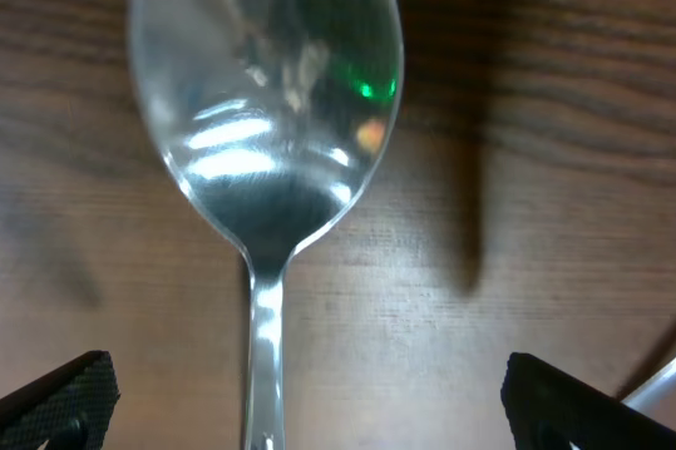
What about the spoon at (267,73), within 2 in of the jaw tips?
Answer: No
